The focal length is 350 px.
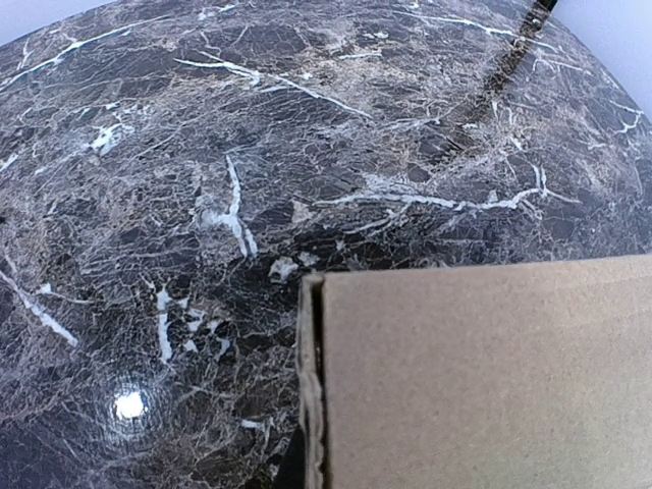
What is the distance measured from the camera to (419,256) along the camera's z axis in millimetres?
199

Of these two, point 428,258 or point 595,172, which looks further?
point 595,172

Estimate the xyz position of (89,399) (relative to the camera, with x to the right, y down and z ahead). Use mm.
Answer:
(-118, 80, 143)

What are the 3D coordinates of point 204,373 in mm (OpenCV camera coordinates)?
(-56, 63, 159)

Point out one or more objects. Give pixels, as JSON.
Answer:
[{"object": "cardboard", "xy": [479, 376]}]

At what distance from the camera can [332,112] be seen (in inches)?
9.40

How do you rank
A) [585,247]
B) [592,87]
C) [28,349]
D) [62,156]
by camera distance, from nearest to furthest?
[28,349] < [62,156] < [585,247] < [592,87]

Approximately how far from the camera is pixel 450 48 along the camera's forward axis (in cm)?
30.5

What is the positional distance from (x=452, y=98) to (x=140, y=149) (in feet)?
0.820

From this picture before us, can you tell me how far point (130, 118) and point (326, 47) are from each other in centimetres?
17.4

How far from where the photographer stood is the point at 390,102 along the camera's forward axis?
252 millimetres

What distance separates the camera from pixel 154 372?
0.155 m

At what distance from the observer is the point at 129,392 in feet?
0.487

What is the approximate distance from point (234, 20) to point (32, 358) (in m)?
0.321

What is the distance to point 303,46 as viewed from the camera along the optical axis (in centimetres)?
27.1

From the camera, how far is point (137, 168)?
20.1 centimetres

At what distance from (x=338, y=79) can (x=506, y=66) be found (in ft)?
0.689

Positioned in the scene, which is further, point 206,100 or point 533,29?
point 533,29
